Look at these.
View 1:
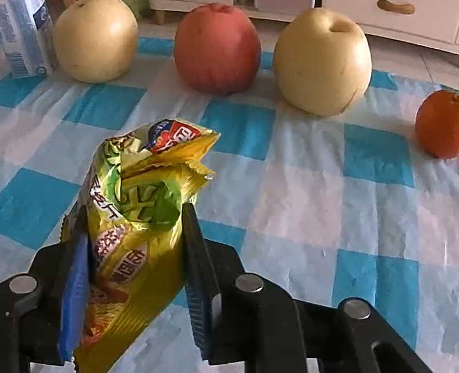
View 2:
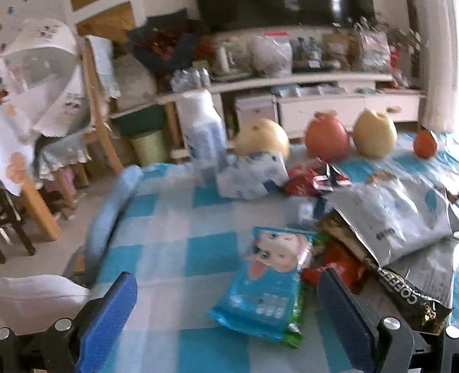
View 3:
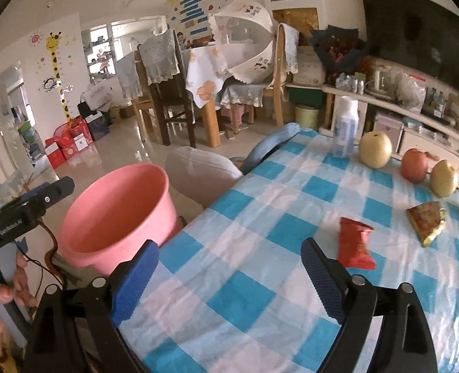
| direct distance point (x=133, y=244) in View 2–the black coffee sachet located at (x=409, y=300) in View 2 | 287 millimetres |
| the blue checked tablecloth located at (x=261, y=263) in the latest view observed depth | 215 millimetres |
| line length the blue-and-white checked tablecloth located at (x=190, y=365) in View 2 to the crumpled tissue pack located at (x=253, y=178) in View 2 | 220 millimetres |
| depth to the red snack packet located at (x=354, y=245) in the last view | 190 millimetres |
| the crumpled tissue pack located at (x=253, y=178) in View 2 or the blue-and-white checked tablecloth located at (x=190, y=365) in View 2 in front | The blue-and-white checked tablecloth |
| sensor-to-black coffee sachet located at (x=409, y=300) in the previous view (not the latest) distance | 123 millimetres |
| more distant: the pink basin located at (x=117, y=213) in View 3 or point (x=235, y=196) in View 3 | The pink basin located at (x=117, y=213) in View 3 |
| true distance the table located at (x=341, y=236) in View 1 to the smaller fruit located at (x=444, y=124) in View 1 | 120 millimetres |
